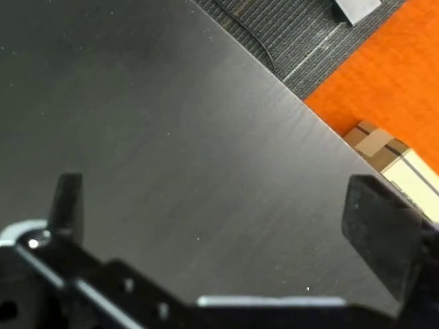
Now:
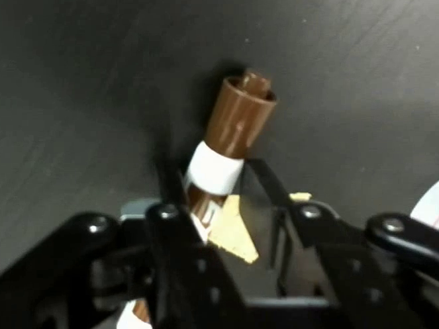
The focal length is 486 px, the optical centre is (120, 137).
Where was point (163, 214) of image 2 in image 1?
on the gripper
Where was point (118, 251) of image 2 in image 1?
on the gripper
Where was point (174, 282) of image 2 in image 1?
on the gripper
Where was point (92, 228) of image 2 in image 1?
on the gripper
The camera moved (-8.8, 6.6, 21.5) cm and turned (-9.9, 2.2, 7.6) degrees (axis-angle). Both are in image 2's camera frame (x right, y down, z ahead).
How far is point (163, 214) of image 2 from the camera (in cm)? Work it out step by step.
Match in image 1: it moves with the camera, so can't triangulate
Depth ≈ 12.6 cm
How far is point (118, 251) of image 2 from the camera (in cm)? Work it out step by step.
Match in image 1: it moves with the camera, so can't triangulate
Depth ≈ 11.8 cm
